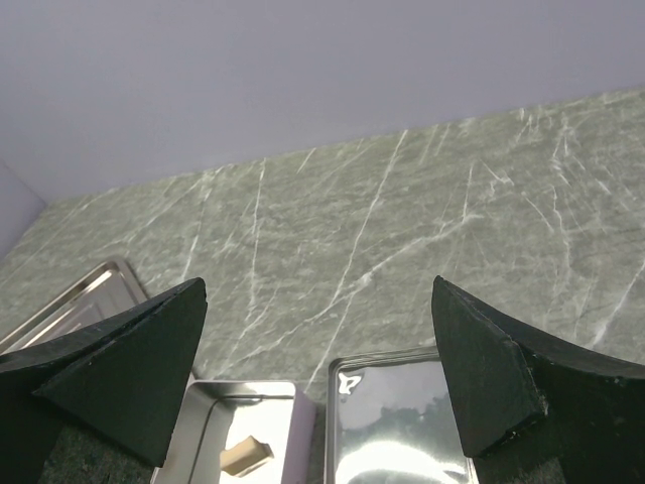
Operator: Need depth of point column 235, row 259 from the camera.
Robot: It's about 53.7 centimetres away.
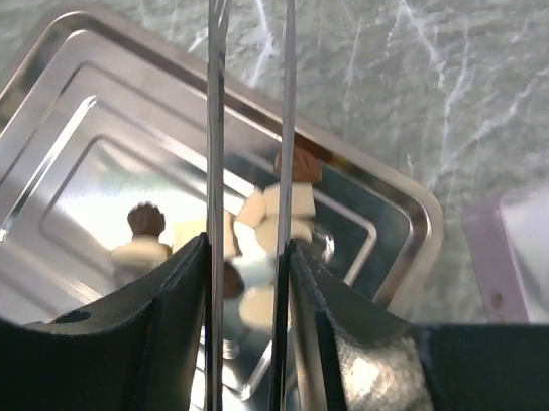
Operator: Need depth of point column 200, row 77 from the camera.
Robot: It's about 29.6 centimetres away.
